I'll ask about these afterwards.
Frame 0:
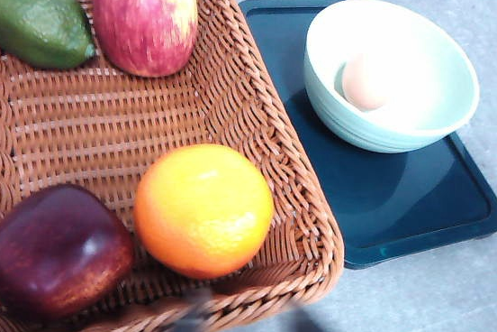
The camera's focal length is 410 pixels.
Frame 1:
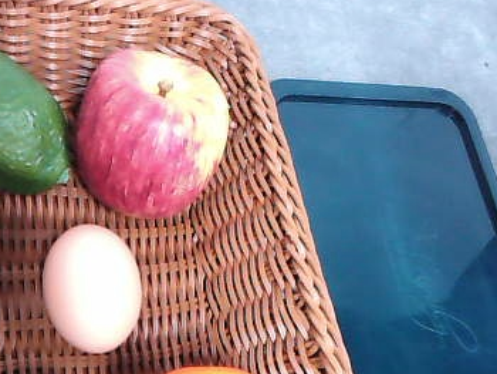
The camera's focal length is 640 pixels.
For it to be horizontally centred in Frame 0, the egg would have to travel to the left.
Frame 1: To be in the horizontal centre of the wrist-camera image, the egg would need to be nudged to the right.
